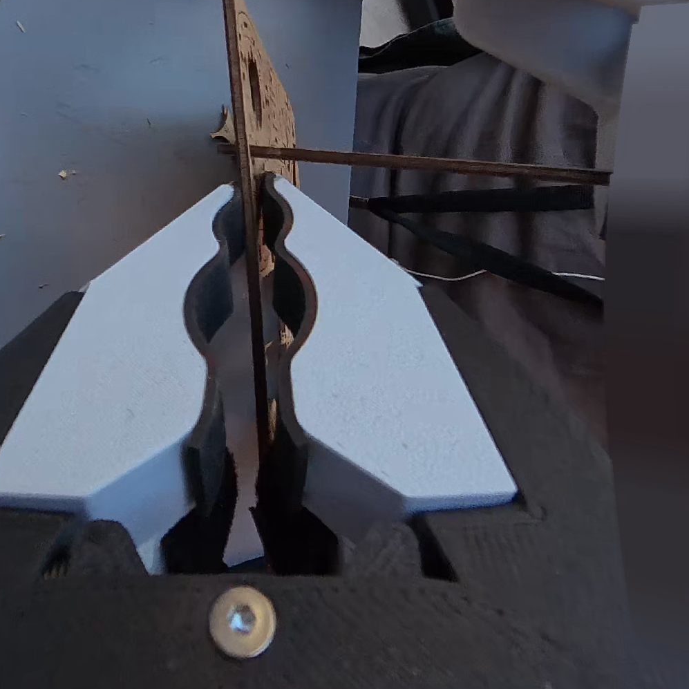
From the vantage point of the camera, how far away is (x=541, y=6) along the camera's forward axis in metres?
0.14

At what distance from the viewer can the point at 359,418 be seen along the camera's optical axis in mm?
78

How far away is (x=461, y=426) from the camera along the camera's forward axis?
0.08 m

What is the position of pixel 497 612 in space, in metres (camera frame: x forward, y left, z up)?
(0.060, -0.013, -0.023)

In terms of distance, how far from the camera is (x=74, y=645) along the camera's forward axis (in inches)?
2.04

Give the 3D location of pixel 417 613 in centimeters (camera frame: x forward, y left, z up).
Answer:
(5.8, -0.6, -2.3)

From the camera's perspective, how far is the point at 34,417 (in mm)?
71

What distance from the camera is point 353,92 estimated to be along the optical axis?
34.6 centimetres

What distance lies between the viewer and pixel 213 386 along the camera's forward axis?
7.9 cm

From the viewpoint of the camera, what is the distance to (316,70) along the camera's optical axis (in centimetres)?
30.8

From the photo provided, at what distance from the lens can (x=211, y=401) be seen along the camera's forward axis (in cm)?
7.7
